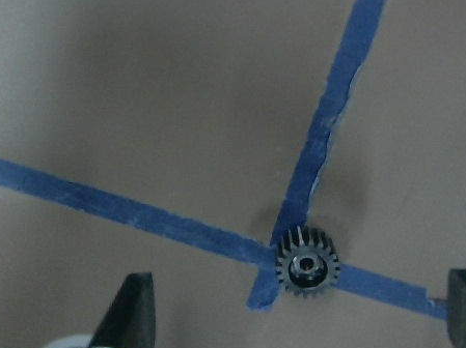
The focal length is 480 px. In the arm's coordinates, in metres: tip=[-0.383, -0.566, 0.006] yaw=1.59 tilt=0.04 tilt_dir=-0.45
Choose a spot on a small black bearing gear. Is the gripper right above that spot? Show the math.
Small black bearing gear: pixel (306, 259)
Going straight down, the gripper lands at: (296, 275)
Offset right in the picture: about 0.004 m
Offset up in the picture: about 0.005 m
Picture right, in the arm's axes = (cos(yaw), sin(yaw)) = (cos(1.59), sin(1.59)) = (-0.019, 1.000)
Picture up, in the arm's axes = (-sin(yaw), cos(yaw)) = (-1.000, -0.019)
Move = offset right * picture right + offset up * picture up = 0.004 * (-0.019, 1.000) + 0.005 * (-1.000, -0.019) = (-0.005, 0.004) m
New position = tip + move = (-0.383, -0.566) + (-0.005, 0.004) = (-0.388, -0.562) m
Length of the move = sqrt((-0.005)^2 + 0.004^2) = 0.006 m
Lined up (within 0.02 m)? 0.006 < 0.02, so yes
